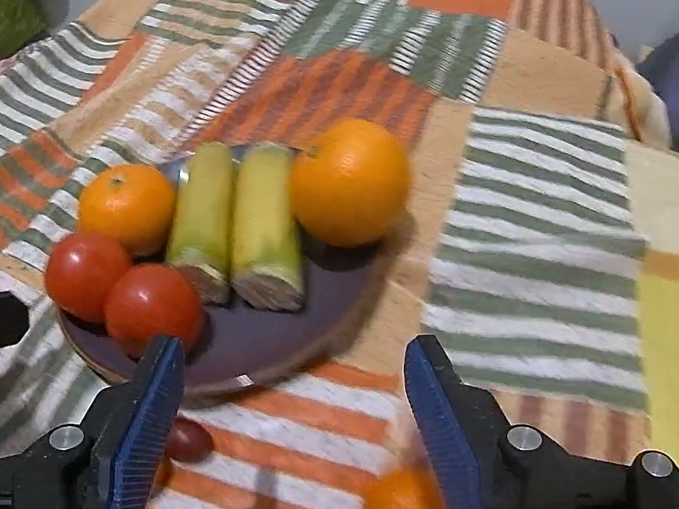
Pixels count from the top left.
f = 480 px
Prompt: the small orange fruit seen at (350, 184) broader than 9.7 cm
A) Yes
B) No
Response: B) No

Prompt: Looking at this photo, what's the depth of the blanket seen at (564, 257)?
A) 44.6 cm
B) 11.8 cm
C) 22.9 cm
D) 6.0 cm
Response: C) 22.9 cm

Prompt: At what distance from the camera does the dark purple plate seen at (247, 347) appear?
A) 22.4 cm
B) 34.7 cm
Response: A) 22.4 cm

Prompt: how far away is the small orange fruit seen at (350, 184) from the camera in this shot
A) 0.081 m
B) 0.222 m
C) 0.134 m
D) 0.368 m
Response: B) 0.222 m

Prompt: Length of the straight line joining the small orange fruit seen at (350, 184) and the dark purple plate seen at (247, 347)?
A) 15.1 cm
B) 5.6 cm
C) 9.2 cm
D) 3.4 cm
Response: C) 9.2 cm

